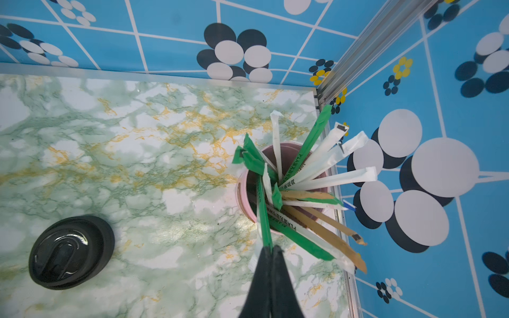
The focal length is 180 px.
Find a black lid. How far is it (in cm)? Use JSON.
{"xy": [71, 252], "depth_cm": 24.3}
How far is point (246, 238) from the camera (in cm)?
32.8
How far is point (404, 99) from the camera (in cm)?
29.9
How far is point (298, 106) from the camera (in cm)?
36.9
